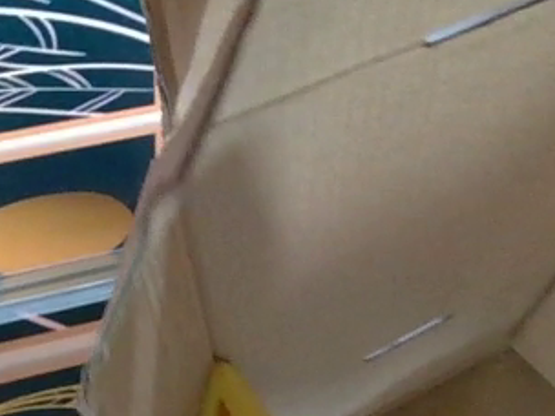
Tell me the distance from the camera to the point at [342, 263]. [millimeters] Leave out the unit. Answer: 195
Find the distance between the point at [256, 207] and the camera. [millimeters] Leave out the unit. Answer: 155
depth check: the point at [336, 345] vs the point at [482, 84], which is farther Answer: point at [336, 345]
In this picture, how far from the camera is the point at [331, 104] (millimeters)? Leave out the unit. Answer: 143
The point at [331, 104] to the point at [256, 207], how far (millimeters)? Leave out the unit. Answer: 28
